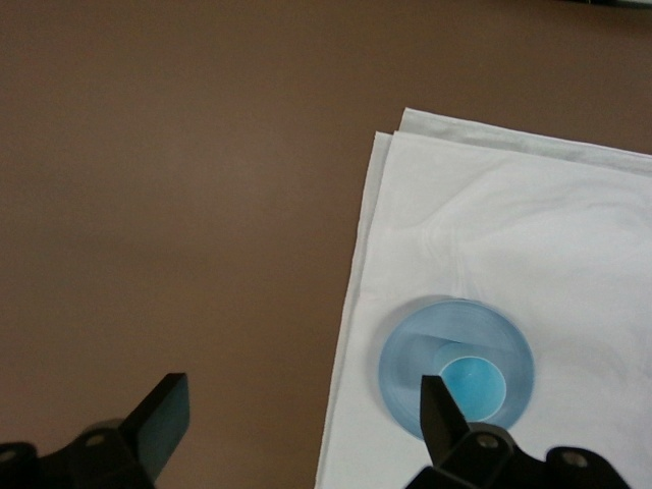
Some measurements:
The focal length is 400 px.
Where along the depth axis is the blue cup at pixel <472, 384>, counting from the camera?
491 millimeters
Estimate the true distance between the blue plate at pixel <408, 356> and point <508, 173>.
268 millimeters
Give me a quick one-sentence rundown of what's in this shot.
A cup on a round plate sits on a folded white cloth on a brown surface, with two black gripper fingers at the bottom edge.
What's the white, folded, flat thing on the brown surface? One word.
Cloth
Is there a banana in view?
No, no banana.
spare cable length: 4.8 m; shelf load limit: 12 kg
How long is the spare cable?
The spare cable is 4.8 m long.
